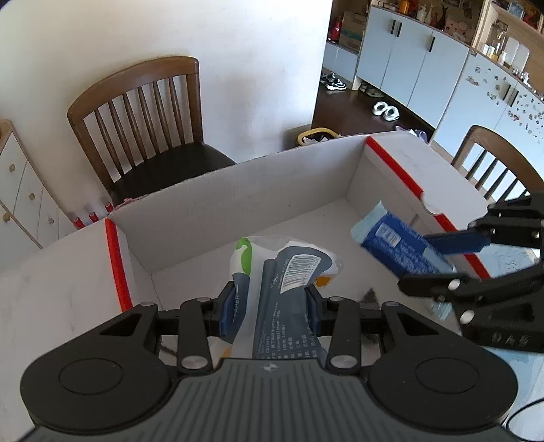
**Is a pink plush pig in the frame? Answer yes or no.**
no

**Could you check if the surface at (288, 34) is closer to the camera than 200 centimeters? Answer yes or no.**
yes

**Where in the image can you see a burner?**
not in view

**Given the surface at (474, 234) and the surface at (122, 261), return the one farther from the camera.**
the surface at (122, 261)

**How far is the red-edged white cardboard box located at (238, 190) away from the surface at (373, 224)? Answer in cm.**
about 12.4 centimeters

